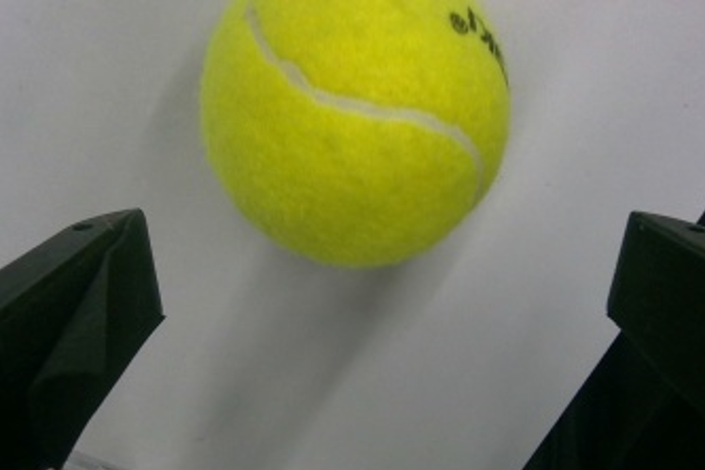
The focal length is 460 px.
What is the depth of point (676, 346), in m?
0.076
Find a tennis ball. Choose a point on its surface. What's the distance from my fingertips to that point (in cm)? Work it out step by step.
Where the fingertips would meet: at (384, 234), depth ≈ 10.8 cm
Tennis ball: at (352, 92), depth ≈ 7.3 cm
Forward = object depth − fingertip depth = 7.3 − 10.8 = -3.5 cm
Right of the fingertips ≈ -0.7 cm
Down from the fingertips ≈ -2.1 cm
Straight-line distance = √(forward² + right² + down²) = √((-3.5)² + (-0.7)² + (-2.1)²) = 4.1 cm
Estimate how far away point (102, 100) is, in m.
0.127
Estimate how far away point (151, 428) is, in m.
0.153
